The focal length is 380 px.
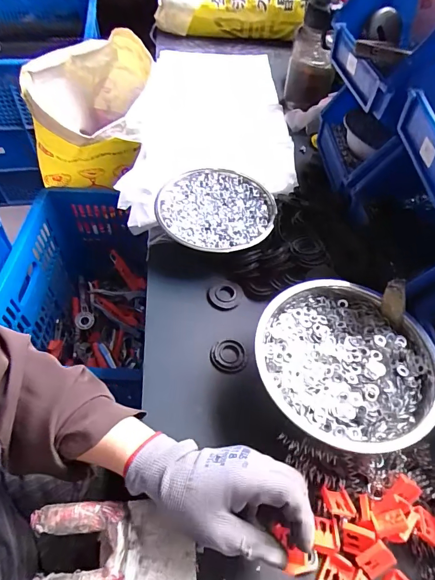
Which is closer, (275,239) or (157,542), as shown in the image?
(157,542)

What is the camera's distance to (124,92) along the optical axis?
38.60 inches

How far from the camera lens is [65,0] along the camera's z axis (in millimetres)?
1338

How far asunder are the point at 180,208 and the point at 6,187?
1.05 metres

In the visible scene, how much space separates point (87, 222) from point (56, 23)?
3.105 ft

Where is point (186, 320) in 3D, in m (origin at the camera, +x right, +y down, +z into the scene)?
(-0.040, 0.039, 0.491)

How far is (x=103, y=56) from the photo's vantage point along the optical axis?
2.956 ft

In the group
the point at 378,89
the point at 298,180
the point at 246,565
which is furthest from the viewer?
the point at 298,180

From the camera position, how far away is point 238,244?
0.51 metres

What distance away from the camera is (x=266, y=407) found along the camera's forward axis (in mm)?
418

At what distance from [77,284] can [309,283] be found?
814 millimetres

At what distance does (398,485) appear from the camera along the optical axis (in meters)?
0.36

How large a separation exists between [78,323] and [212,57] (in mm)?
763

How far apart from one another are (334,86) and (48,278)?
775 millimetres

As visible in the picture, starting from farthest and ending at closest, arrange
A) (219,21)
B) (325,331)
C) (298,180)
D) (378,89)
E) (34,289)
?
(219,21), (34,289), (298,180), (378,89), (325,331)

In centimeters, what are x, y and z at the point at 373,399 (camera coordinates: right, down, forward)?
(15.3, 10.8, 37.4)

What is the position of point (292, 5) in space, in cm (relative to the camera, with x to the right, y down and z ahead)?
(18.8, -71.1, 94.9)

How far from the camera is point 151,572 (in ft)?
1.08

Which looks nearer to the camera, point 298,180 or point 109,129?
point 298,180

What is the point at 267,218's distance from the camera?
54.7cm

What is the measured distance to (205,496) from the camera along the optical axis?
296 millimetres

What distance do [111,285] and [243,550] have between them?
89.2cm

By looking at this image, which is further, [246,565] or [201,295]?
[201,295]
